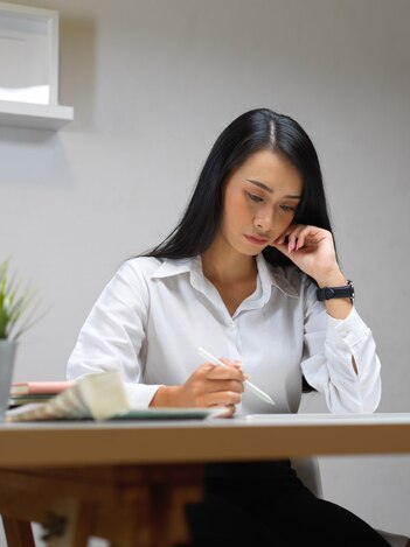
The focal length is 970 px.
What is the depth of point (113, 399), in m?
0.982
